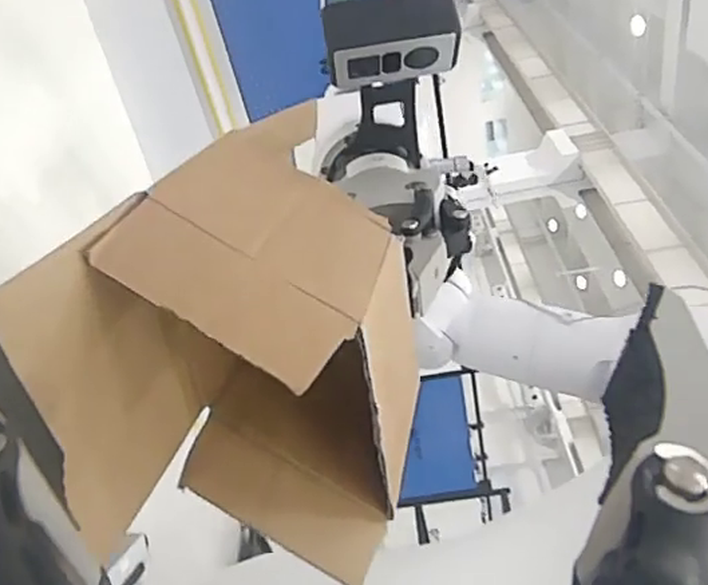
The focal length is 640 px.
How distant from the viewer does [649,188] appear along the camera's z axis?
6373 millimetres

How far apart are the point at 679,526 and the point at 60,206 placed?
0.57 meters

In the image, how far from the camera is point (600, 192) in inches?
257.38

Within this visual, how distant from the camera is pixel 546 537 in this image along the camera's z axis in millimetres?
520

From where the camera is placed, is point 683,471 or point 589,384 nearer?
point 683,471

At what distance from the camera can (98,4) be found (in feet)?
6.83

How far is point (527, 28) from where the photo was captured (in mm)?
7445

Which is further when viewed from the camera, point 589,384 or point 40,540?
point 589,384

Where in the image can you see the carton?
(261,348)

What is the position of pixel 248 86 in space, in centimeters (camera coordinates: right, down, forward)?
(-55.8, -108.7, 331.7)

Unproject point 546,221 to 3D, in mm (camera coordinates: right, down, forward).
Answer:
(2046, -755, 6852)

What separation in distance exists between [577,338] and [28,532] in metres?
0.67

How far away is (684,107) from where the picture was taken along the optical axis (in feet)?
19.29

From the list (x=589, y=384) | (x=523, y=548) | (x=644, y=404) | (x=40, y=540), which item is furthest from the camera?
(x=589, y=384)

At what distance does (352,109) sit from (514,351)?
369 millimetres

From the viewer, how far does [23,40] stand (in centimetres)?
52.1

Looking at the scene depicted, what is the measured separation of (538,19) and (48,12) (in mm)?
7822

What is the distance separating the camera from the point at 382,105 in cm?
39.2
